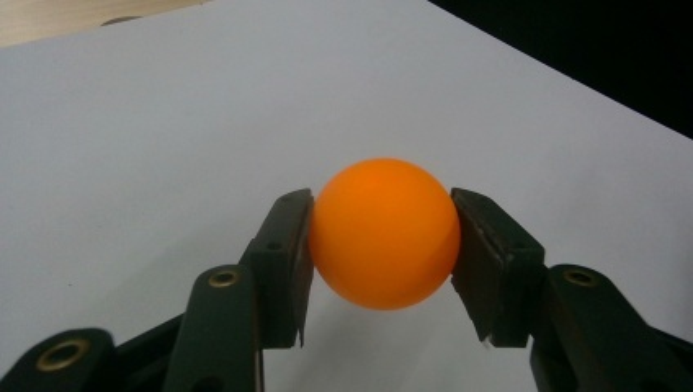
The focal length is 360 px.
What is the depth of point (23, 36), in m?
0.24
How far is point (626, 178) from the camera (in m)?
0.25
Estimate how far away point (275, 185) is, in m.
0.18
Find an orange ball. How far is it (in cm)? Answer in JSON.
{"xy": [383, 237], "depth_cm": 7.3}
